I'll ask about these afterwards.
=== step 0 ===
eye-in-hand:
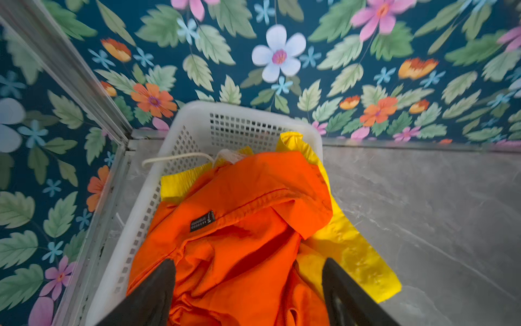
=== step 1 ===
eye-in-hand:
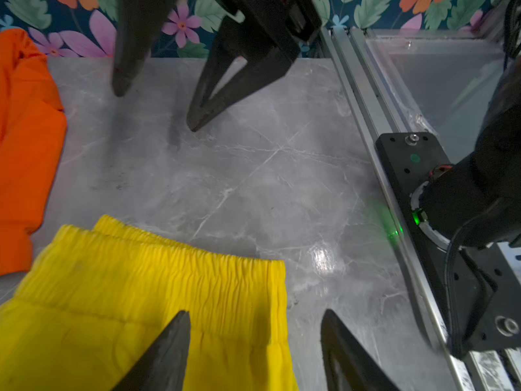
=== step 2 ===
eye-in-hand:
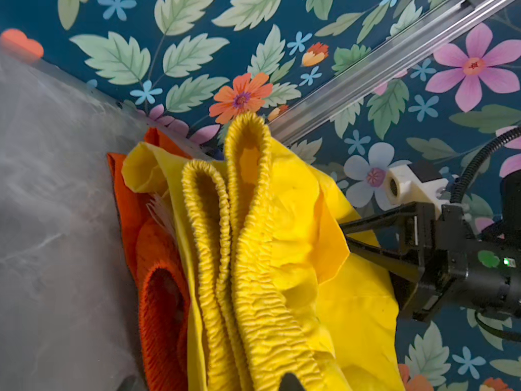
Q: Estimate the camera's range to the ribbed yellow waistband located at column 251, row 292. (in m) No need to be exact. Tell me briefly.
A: I'd say 0.18 m.
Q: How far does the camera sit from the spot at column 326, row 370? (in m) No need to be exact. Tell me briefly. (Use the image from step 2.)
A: That's 0.20 m.
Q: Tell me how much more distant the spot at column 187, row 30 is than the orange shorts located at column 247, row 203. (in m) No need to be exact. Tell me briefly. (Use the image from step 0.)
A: About 0.07 m further away.
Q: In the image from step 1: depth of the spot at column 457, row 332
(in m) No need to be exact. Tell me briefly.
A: About 0.17 m from the camera.
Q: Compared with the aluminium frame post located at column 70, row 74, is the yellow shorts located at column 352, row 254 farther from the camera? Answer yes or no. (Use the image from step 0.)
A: No.
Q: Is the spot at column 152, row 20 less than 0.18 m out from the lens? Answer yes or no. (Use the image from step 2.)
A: No.
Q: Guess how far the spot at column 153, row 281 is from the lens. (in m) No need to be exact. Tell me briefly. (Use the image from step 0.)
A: 0.08 m from the camera.
